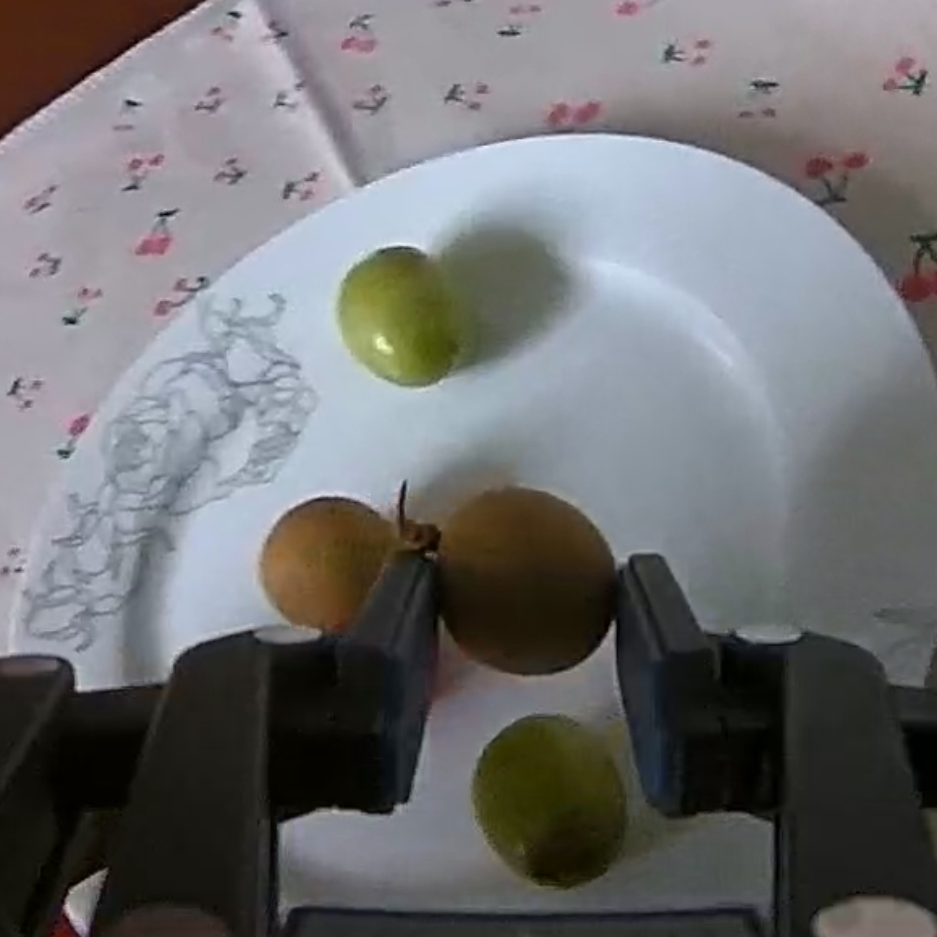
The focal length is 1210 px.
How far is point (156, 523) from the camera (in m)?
0.270
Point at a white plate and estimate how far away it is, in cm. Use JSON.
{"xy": [693, 360], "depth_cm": 24.2}
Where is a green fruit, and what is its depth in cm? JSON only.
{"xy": [549, 792], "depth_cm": 17.4}
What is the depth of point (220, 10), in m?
0.408
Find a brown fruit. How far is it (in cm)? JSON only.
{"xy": [521, 565], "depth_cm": 13.8}
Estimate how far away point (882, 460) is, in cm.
20.2
